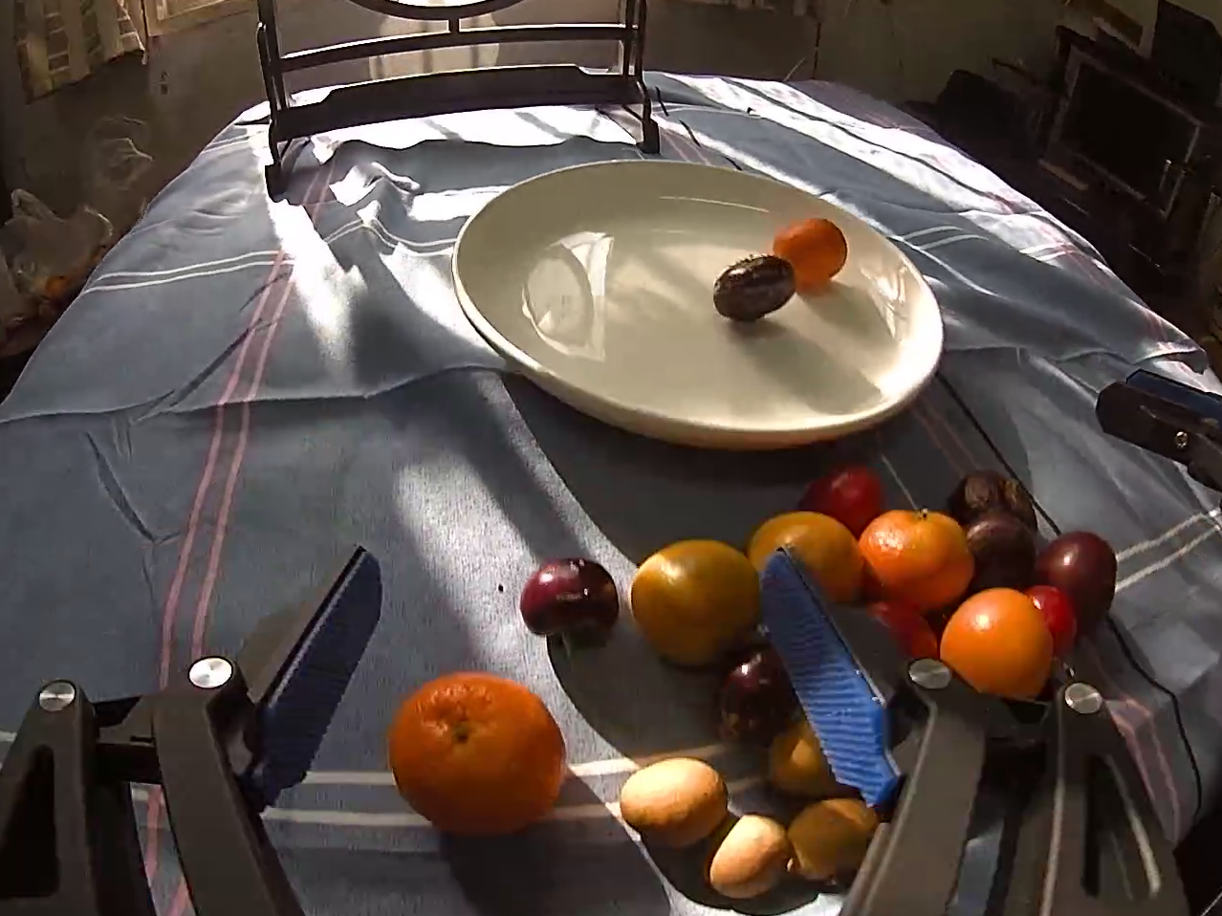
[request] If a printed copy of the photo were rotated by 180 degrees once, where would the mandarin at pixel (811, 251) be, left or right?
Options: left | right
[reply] left
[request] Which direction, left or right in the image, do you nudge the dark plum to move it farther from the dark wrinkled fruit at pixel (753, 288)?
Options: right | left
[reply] left
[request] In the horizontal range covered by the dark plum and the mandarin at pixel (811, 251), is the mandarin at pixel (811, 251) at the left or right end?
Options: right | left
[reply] right
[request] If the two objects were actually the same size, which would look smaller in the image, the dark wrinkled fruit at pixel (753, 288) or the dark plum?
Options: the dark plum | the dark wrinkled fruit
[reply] the dark wrinkled fruit
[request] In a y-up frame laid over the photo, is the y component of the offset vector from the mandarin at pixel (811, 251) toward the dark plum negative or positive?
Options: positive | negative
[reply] negative
